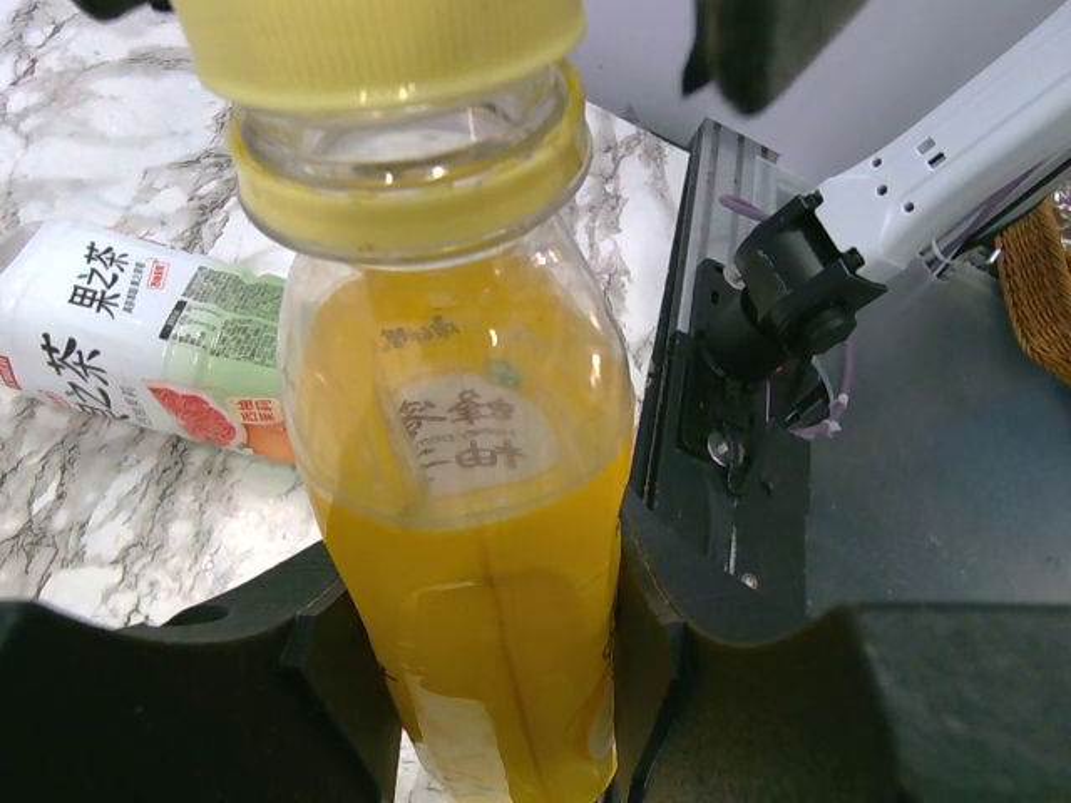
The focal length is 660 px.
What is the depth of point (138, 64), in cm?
47.0
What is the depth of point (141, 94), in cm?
45.8
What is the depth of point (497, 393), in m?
0.070
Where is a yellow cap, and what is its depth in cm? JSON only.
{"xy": [462, 209], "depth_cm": 5.8}
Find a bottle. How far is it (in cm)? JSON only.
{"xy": [131, 330], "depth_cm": 29.9}
